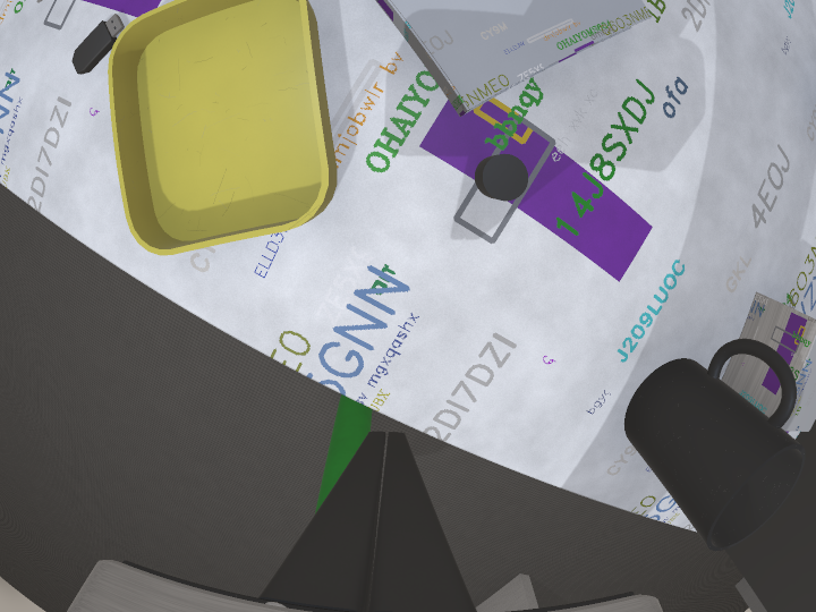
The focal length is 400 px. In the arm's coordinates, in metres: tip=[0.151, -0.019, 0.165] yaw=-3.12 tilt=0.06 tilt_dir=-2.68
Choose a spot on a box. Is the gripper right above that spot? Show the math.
Box: at (792, 346)
Spot straight below the gripper: (389, 339)
Offset right in the image ≈ 0.271 m
Offset up in the image ≈ 0.013 m
Image right, in the arm's axes = (cos(yaw), sin(yaw)) = (cos(-3.12), sin(-3.12)) = (-1.000, -0.022)
Image up, in the arm's axes = (-sin(yaw), cos(yaw)) = (0.022, -1.000)
Move = offset right × image right + offset up × image up = 0.271 × (-1.000, -0.022) + 0.013 × (0.022, -1.000) = (-0.271, -0.019) m
New position = tip + move = (0.151, -0.019) + (-0.271, -0.019) = (-0.120, -0.038) m
Distance to move = √((-0.271)² + (-0.019)²) = 0.272 m
Lined up (within 0.02 m)? 0.272 ≥ 0.02, so no
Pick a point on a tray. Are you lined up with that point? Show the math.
Tray: at (220, 122)
Spot straight below the gripper: (389, 339)
Offset right in the image ≈ -0.092 m
Offset up in the image ≈ 0.123 m
Image right, in the arm's axes = (cos(yaw), sin(yaw)) = (cos(-3.12), sin(-3.12)) = (-1.000, -0.022)
Image up, in the arm's axes = (-sin(yaw), cos(yaw)) = (0.022, -1.000)
Move = offset right × image right + offset up × image up = -0.092 × (-1.000, -0.022) + 0.123 × (0.022, -1.000) = (0.095, -0.121) m
New position = tip + move = (0.151, -0.019) + (0.095, -0.121) = (0.246, -0.140) m
Distance to move = √(0.095² + (-0.121)²) = 0.154 m
Lined up (within 0.02 m)? 0.154 ≥ 0.02, so no
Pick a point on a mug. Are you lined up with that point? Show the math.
Mug: at (717, 443)
Spot straight below the gripper: (389, 339)
Offset right in the image ≈ 0.178 m
Offset up in the image ≈ -0.029 m
Image right, in the arm's axes = (cos(yaw), sin(yaw)) = (cos(-3.12), sin(-3.12)) = (-1.000, -0.022)
Image up, in the arm's axes = (-sin(yaw), cos(yaw)) = (0.022, -1.000)
Move = offset right × image right + offset up × image up = 0.178 × (-1.000, -0.022) + (-0.029) × (0.022, -1.000) = (-0.179, 0.025) m
New position = tip + move = (0.151, -0.019) + (-0.179, 0.025) = (-0.028, 0.006) m
Distance to move = √((-0.179)² + 0.025²) = 0.181 m
Lined up (within 0.02 m)? 0.181 ≥ 0.02, so no
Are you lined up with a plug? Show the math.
Plug: at (96, 44)
Spot straight below the gripper: (389, 339)
Offset right in the image ≈ -0.183 m
Offset up in the image ≈ 0.187 m
Image right, in the arm's axes = (cos(yaw), sin(yaw)) = (cos(-3.12), sin(-3.12)) = (-1.000, -0.022)
Image up, in the arm's axes = (-sin(yaw), cos(yaw)) = (0.022, -1.000)
Move = offset right × image right + offset up × image up = -0.183 × (-1.000, -0.022) + 0.187 × (0.022, -1.000) = (0.187, -0.183) m
New position = tip + move = (0.151, -0.019) + (0.187, -0.183) = (0.338, -0.202) m
Distance to move = √(0.187² + (-0.183)²) = 0.262 m
Lined up (within 0.02 m)? 0.262 ≥ 0.02, so no
